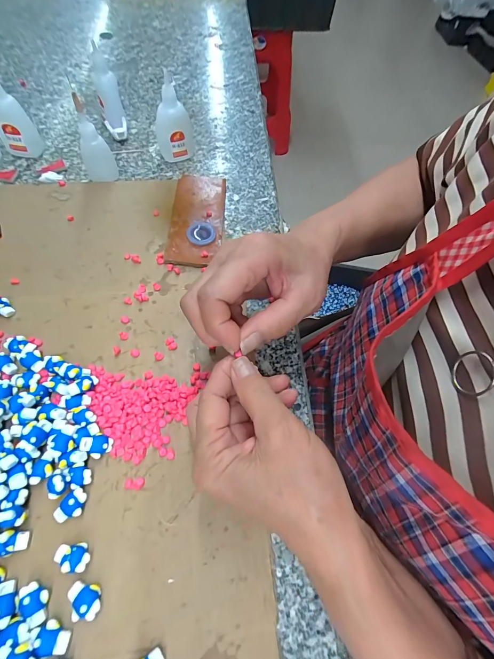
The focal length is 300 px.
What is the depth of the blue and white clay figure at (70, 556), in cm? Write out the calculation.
Edges: (53, 558), (90, 558)
Physical size ≈ 2.4 cm
Size in the image = 90 - 53 = 37 px
Depth = focal length × physical size / size in the image = 300 × 2.4 / 37 = 19.5 cm
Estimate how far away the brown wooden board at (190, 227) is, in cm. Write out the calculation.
Edges: (205, 177), (189, 266)
Physical size ≈ 10.4 cm
Size in the image = √((205 - 189)² + (266 - 177)²) = 90 px
Depth = focal length × physical size / size in the image = 300 × 10.4 / 90 = 34.7 cm
